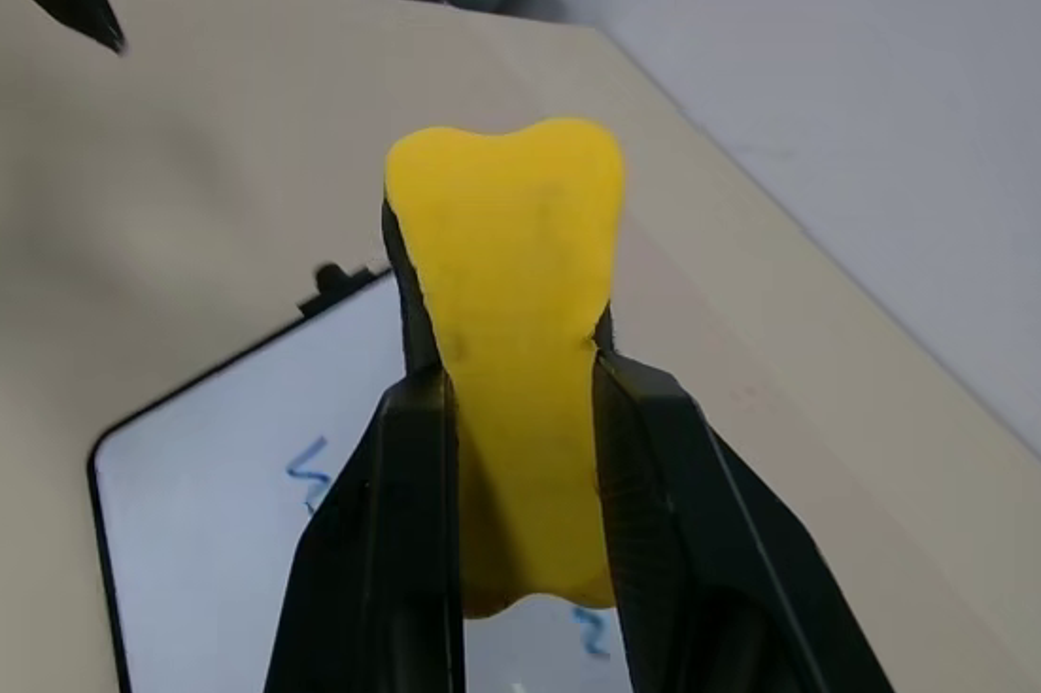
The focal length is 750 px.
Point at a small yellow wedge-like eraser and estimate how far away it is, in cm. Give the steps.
Pixel: (507, 218)
Edge pixels: (501, 136), (536, 592)
Size in the image = √((536 − 501)² + (592 − 136)²) = 457 px
Physical size ≈ 6.2 cm
Distance = focal length × physical size ÷ size in the image = 750 × 6.2 ÷ 457 = 10.2 cm
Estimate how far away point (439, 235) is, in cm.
10.2
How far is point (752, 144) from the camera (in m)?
0.718
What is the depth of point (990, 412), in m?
0.556
